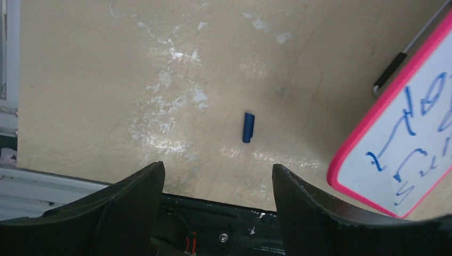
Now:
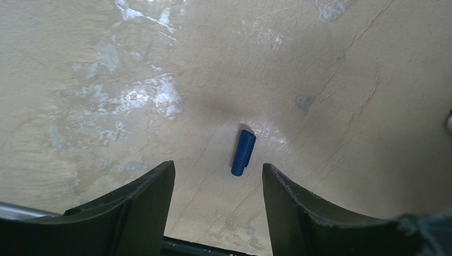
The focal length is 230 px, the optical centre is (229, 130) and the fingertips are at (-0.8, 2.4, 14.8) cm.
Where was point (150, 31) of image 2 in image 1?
[187, 62]
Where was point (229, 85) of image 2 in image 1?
[234, 86]
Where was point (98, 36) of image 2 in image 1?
[160, 68]
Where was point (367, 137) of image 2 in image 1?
[325, 107]
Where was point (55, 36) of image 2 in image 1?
[138, 72]
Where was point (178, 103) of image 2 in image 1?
[205, 101]
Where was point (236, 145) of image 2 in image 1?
[243, 123]
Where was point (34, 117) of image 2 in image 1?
[124, 120]
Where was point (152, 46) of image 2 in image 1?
[189, 70]
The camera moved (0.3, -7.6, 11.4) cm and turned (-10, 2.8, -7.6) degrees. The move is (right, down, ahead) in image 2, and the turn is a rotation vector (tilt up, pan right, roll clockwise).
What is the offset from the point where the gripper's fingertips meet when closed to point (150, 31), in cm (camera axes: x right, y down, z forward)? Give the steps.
Same point in image 1: (187, 62)
Lens distortion: small
With the camera's turn undone = (187, 62) rotated by (10, -2.8, 7.6) degrees = (185, 8)
Parallax in x = 185 − 150 = 35 px
Pixels from centre = 185 − 229 = -44 px
Depth = (focal length × move right − pixels from centre × move ahead) ÷ parallax = (230 × 0.3 − (-44) × 11.4) ÷ 35 = (69 − (-501.6)) ÷ 35 = 570.6 ÷ 35 = 16.3 cm
Right of the camera = (x − centre x) × depth ÷ focal length = (150 − 229) × 16.3 ÷ 230 = -5.6 cm
Down from the camera = (y − centre y) × depth ÷ focal length = (31 − 130) × 16.3 ÷ 230 = -7.0 cm
Offset = (right, down, depth) − fingertips = (-5.6, -7.0, 16.3) − (-0.8, 2.4, 14.8) = (-4.8, -9.4, 1.5) cm
Between the fingers? no
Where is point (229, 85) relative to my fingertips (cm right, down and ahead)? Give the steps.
Same point in image 1: (234, 86)
Lens distortion: small
With the camera's turn undone = (234, 86) rotated by (10, -2.8, 7.6) degrees = (232, 43)
Parallax in y = 43 − 85 = -42 px
Pixels from centre = 43 − 130 = -87 px
Depth = (focal length × move down − pixels from centre × move ahead) ÷ parallax = (230 × (-7.6) − (-87) × 11.4) ÷ (-42) = (-1748 − (-991.8)) ÷ (-42) = -756.2 ÷ (-42) = 18.0 cm
Right of the camera = (x − centre x) × depth ÷ focal length = (229 − 229) × 18.0 ÷ 230 = 0.0 cm
Down from the camera = (y − centre y) × depth ÷ focal length = (85 − 130) × 18.0 ÷ 230 = -3.5 cm
Offset = (right, down, depth) − fingertips = (0.0, -3.5, 18.0) − (-0.8, 2.4, 14.8) = (0.8, -5.9, 3.2) cm
Between the fingers? no
